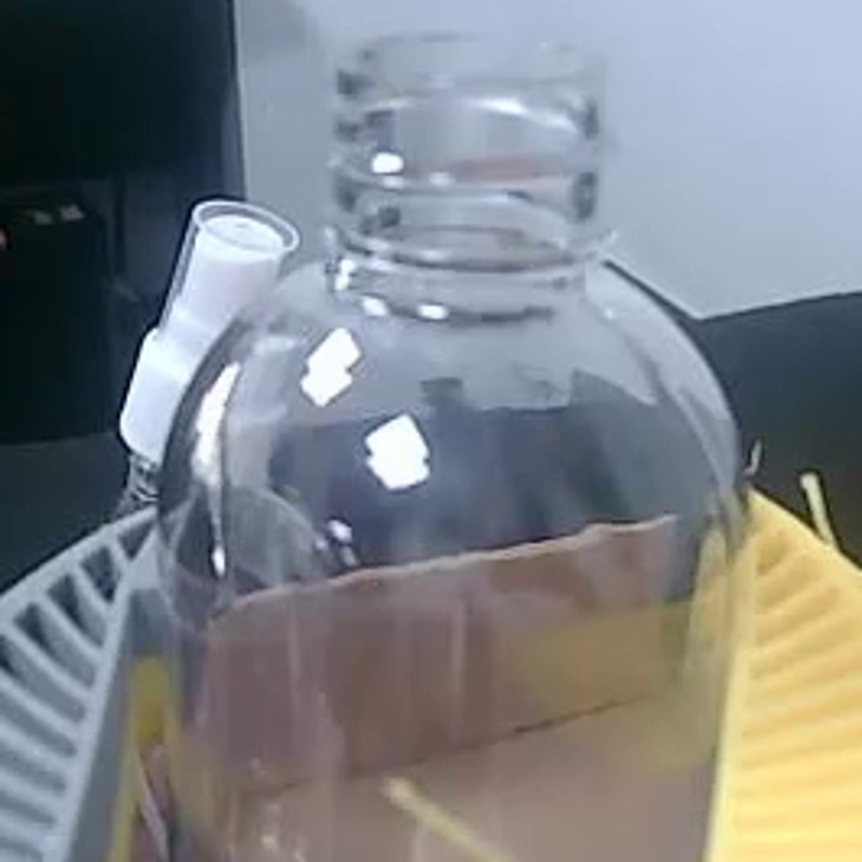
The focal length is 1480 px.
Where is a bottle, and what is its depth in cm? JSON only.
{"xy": [447, 518], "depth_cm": 9.8}
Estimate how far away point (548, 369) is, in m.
0.100
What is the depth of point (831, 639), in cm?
10.4
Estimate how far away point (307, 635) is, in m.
0.100
